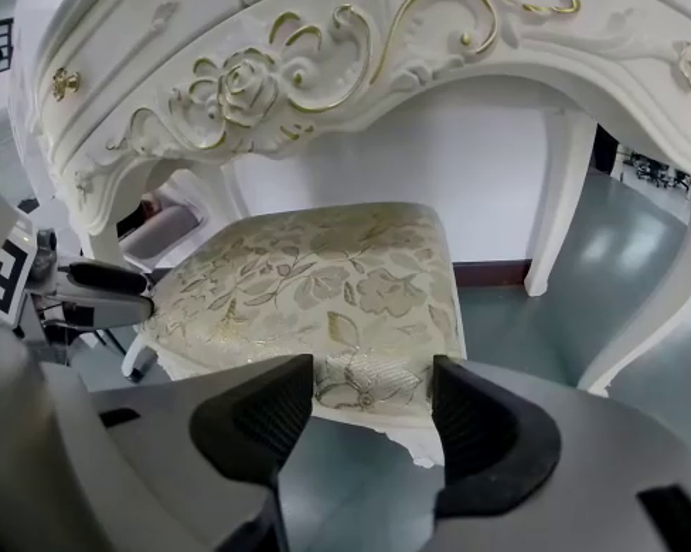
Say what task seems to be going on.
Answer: The grippers seem to be moving a padded stool under or out from a white table.
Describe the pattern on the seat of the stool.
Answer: Floral pattern with leaves
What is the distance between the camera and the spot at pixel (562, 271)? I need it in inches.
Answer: About 21.3 inches
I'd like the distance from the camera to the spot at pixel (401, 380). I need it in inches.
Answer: About 3.7 inches
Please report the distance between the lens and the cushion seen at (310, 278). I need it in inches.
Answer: About 5.1 inches
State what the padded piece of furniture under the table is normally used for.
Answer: Sitting on
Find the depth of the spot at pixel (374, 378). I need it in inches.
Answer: About 3.8 inches
